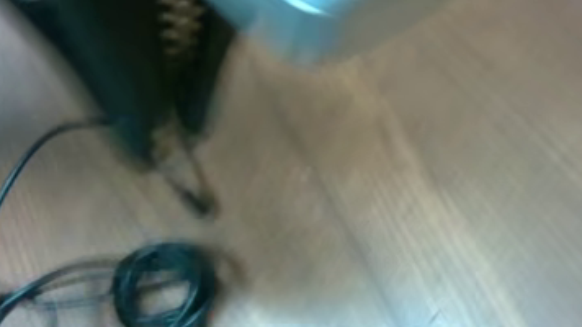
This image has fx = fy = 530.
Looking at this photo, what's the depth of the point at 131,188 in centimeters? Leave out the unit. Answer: 42.4
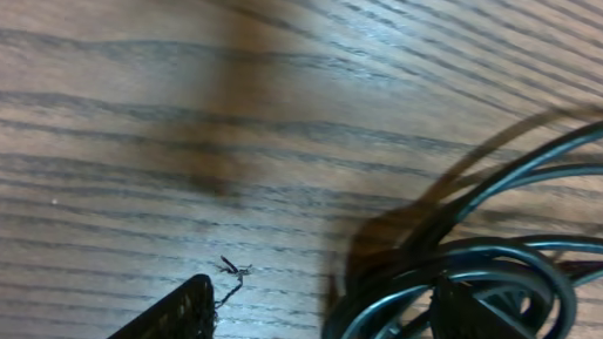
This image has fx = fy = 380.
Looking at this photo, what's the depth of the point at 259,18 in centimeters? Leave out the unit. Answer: 10.4
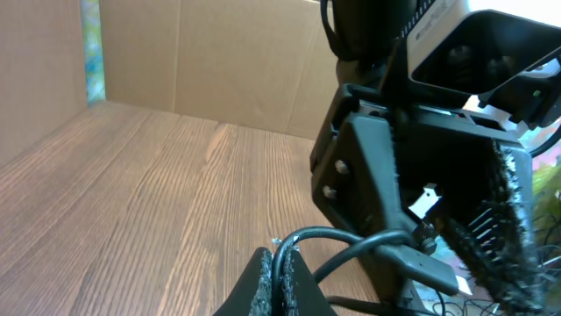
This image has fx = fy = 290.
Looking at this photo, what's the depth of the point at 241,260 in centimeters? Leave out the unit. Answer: 51.4
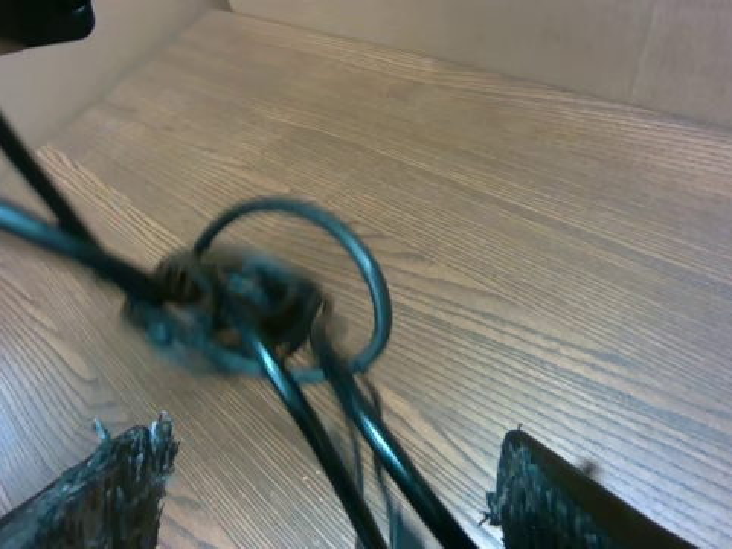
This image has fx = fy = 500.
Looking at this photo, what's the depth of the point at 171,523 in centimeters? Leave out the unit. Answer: 38.1
